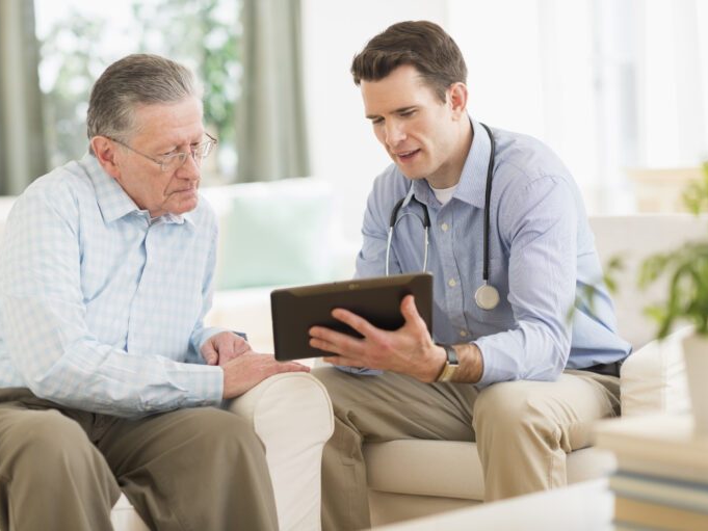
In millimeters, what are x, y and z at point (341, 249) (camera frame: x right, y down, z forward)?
(-60, -75, 5031)

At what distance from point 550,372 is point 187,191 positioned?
857mm

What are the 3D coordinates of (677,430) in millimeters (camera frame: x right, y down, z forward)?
(392, 200, 1277)

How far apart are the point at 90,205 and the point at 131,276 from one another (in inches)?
6.7

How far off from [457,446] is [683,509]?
105 cm

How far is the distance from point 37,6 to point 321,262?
80.0 inches

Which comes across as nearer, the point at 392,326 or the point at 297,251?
the point at 392,326

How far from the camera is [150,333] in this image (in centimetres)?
220

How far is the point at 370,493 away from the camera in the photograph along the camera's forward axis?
2.38 m

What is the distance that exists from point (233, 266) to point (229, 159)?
60.7 inches

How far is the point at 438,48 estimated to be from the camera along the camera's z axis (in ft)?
8.09

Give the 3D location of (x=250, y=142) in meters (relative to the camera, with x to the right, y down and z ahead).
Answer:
(-0.60, -0.71, 6.08)

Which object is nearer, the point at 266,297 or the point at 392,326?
the point at 392,326

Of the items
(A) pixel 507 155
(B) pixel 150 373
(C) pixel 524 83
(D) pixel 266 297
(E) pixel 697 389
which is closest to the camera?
(E) pixel 697 389

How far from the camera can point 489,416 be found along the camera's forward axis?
6.87 ft

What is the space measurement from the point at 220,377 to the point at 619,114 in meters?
3.89

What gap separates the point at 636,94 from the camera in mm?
5358

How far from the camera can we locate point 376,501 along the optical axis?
93.5 inches

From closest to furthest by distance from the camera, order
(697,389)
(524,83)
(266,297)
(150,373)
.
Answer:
(697,389)
(150,373)
(266,297)
(524,83)

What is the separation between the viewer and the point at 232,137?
613 centimetres

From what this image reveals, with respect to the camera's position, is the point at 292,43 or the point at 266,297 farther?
the point at 292,43

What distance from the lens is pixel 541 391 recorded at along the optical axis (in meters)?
2.13

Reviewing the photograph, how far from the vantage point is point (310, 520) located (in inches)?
83.3
